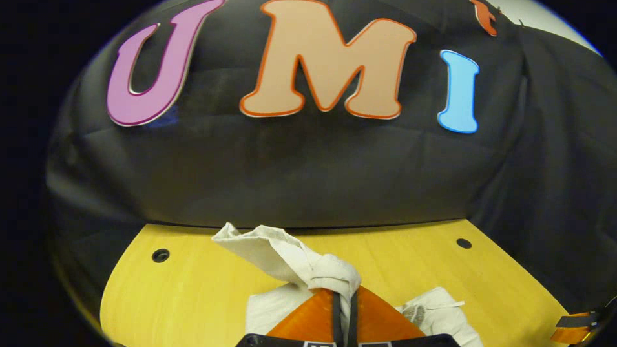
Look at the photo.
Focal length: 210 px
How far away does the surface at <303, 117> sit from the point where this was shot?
383 millimeters
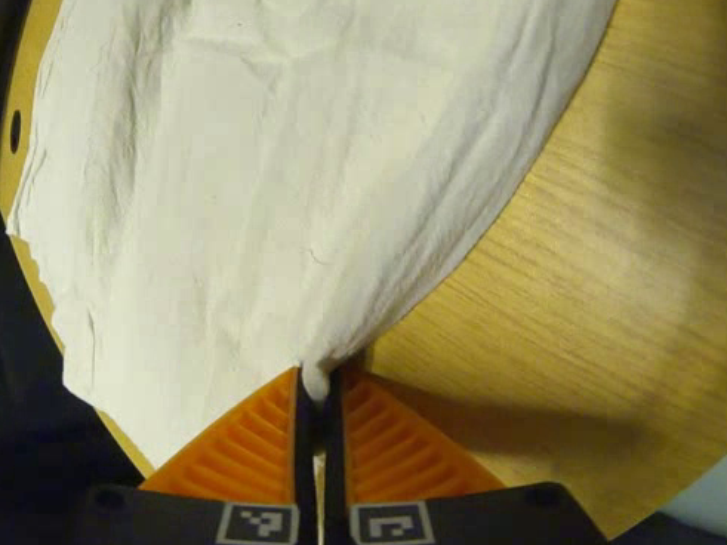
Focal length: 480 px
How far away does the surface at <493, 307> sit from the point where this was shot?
120 millimeters
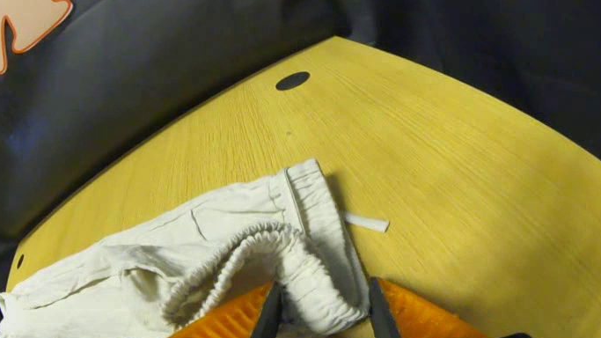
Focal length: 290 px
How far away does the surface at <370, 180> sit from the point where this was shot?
197 millimeters
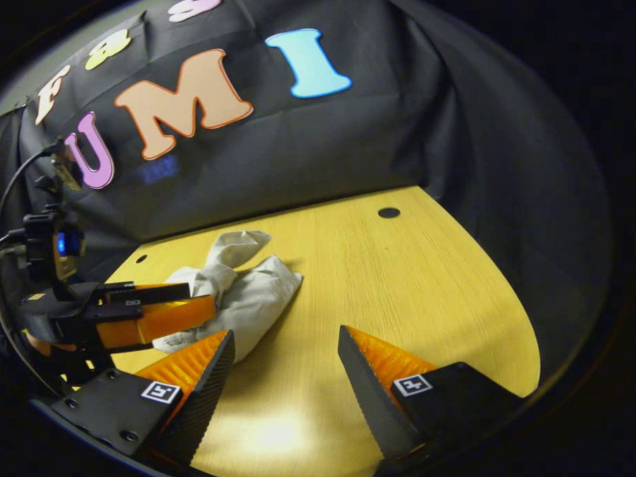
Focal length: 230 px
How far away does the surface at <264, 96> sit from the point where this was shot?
430 millimeters
